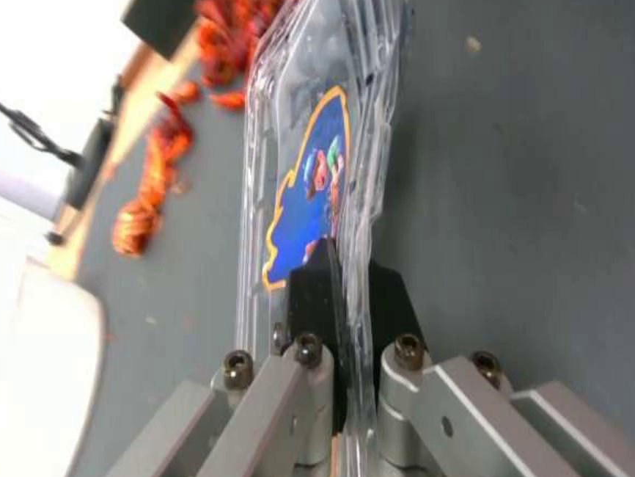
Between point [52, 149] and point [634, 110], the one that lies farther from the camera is point [52, 149].
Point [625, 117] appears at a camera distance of 12 cm.
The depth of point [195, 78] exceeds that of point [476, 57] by 25 cm.
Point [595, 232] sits 12 cm from the camera.
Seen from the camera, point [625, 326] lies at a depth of 10 cm.
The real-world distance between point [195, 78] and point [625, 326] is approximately 43 cm.
